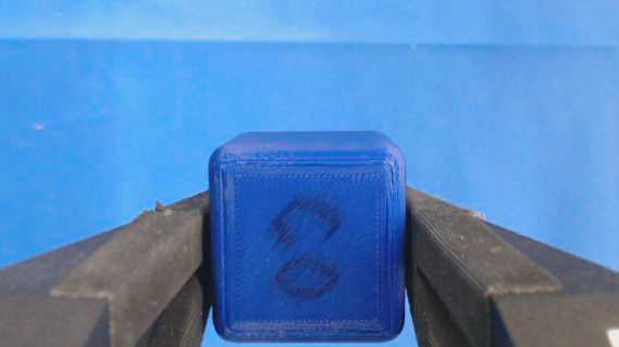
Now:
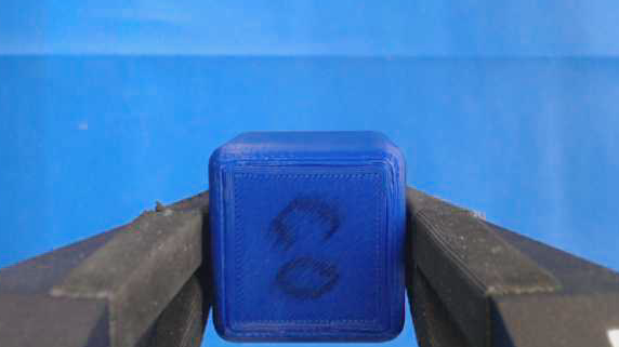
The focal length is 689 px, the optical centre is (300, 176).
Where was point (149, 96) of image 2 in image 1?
[130, 88]
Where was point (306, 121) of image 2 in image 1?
[314, 120]
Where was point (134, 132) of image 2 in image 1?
[112, 130]
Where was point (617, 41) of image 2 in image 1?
out of view
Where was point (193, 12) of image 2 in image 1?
out of view
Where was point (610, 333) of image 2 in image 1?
on the gripper
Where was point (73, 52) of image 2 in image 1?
[40, 35]
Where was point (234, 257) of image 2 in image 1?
moved
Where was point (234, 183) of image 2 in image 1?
moved
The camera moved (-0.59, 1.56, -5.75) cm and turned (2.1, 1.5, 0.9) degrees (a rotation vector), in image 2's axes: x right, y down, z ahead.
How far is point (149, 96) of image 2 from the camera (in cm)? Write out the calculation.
In image 1: (130, 88)
Lens distortion: small
Without the rotation = (130, 88) rotated by (-2.1, -1.5, -0.9) degrees = (110, 116)
Shift in x = 110 − 149 = -39 px
Pixels from centre = 110 − 300 = -190 px
Depth = (focal length × move right − pixels from centre × move ahead) ÷ shift = (689 × (-0.59) − (-190) × (-5.75)) ÷ (-39) = (-406.51 − 1092.5) ÷ (-39) = -1499.01 ÷ (-39) = 38.4 cm
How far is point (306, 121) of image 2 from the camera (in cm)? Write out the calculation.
In image 1: (314, 120)
Lens distortion: small
Without the rotation = (314, 120) rotated by (-2.1, -1.5, -0.9) degrees = (295, 145)
Shift in y = 145 − 121 = 24 px
Pixels from centre = 145 − 176 = -31 px
Depth = (focal length × move down − pixels from centre × move ahead) ÷ shift = (689 × 1.56 − (-31) × (-5.75)) ÷ 24 = (1074.84 − 178.25) ÷ 24 = 896.59 ÷ 24 = 37.4 cm
